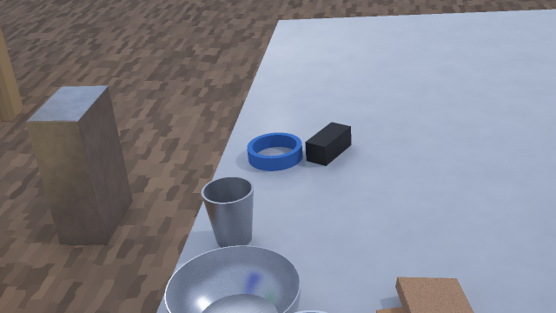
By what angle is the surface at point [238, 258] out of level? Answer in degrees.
77°
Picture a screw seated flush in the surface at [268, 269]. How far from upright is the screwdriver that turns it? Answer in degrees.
66°
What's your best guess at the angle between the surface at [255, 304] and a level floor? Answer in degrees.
0°
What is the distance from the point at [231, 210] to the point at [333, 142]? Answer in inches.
11.4 in
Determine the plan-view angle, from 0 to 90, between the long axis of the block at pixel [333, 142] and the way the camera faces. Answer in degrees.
38°
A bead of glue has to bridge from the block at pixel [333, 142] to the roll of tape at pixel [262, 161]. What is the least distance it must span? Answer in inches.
0.4 in
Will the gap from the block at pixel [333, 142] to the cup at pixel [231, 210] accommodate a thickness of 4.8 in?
Yes
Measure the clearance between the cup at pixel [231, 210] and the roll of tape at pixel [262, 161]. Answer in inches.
6.4 in
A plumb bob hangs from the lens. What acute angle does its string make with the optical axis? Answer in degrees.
62°
